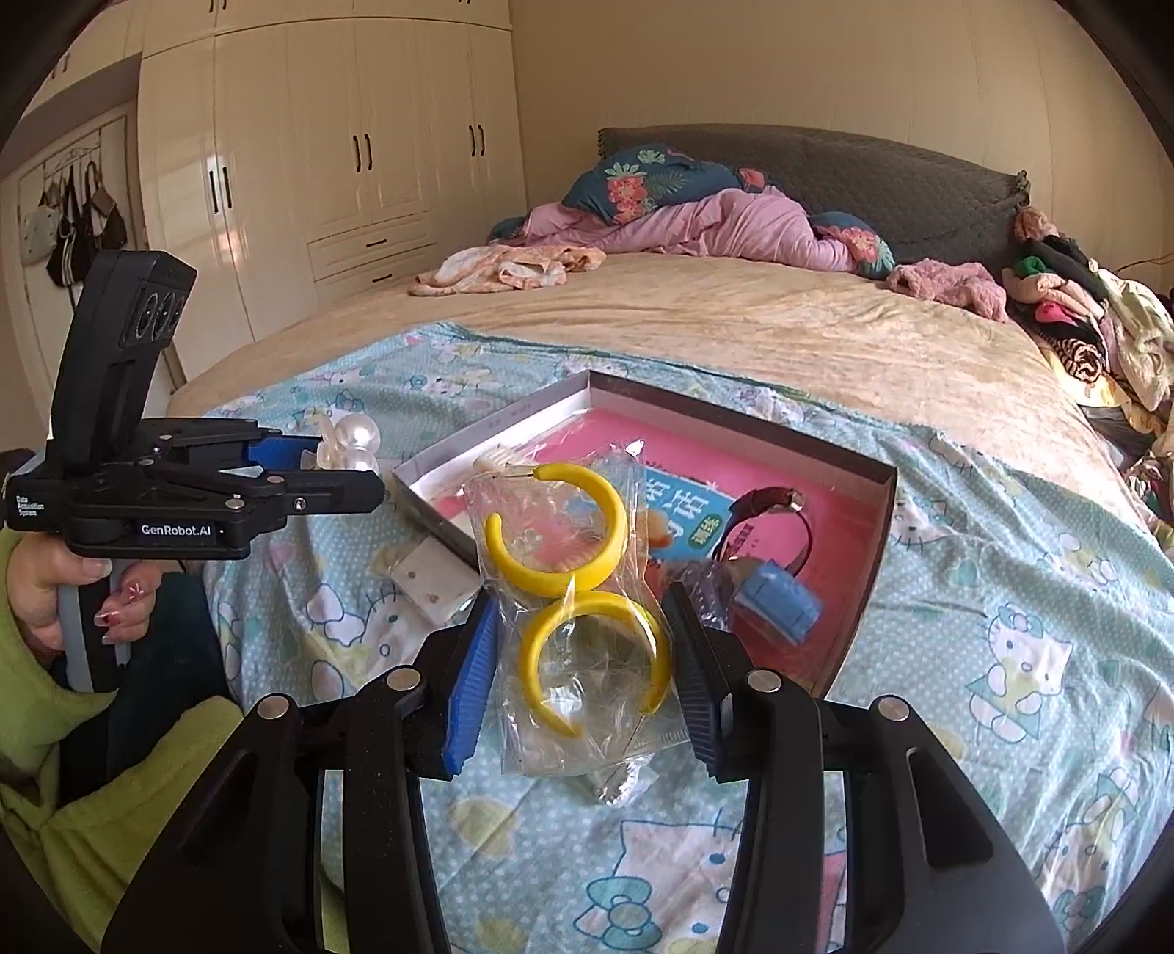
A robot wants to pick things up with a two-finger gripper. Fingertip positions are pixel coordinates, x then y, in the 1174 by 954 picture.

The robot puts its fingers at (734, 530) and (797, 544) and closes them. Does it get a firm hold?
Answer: No

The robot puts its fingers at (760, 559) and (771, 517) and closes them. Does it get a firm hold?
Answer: Yes

